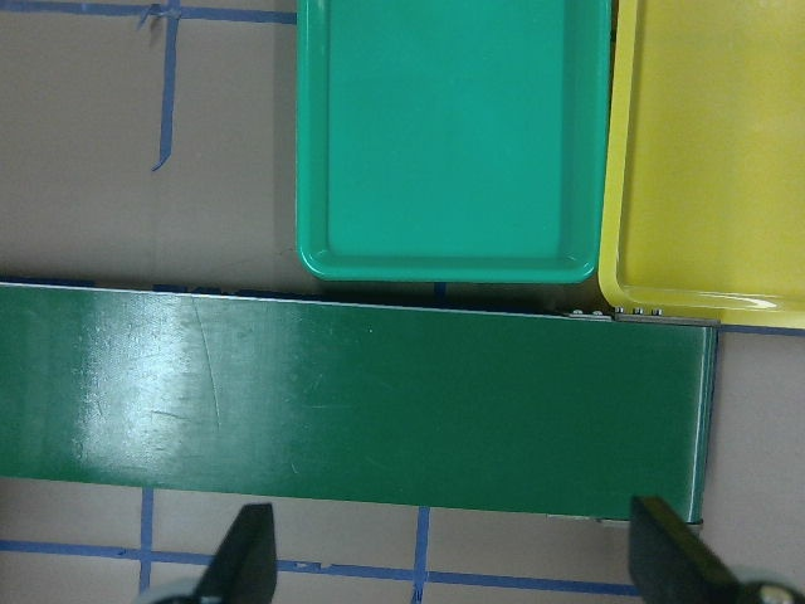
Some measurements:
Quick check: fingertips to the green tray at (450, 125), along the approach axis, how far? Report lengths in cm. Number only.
36
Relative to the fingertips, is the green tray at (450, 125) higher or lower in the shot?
higher
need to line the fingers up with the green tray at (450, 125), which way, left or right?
right
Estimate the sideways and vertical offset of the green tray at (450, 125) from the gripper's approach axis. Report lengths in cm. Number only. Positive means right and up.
[3, 17]
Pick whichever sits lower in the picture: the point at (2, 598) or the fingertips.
the point at (2, 598)
